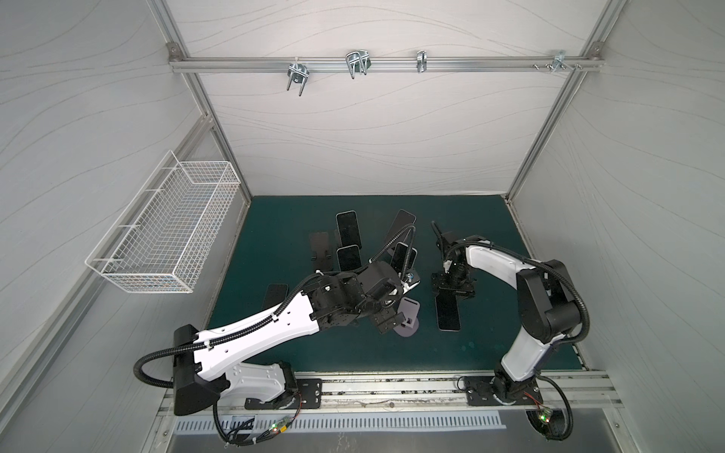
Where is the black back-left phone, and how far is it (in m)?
(347, 222), 0.959 m
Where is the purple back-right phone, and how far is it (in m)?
(404, 221), 1.003 m
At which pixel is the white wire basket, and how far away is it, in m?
(163, 242), 0.694 m
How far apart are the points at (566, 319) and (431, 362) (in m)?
0.430
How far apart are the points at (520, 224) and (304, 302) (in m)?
1.081
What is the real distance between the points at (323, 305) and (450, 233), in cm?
48.5
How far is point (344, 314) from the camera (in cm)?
46.4
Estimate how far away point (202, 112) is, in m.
0.929
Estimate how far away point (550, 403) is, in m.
0.754
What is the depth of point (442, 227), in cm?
116.1
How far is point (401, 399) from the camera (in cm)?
74.4
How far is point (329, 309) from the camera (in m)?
0.453
